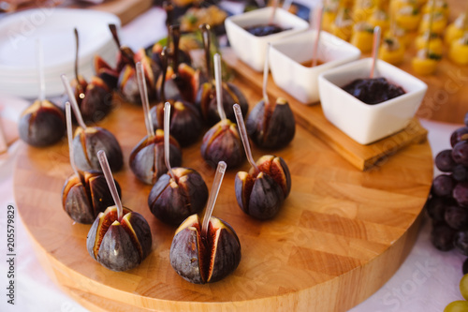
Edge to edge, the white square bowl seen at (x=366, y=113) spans 8 cm.
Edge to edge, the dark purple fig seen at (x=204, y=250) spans 5 cm.
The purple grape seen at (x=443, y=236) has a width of 2 cm.
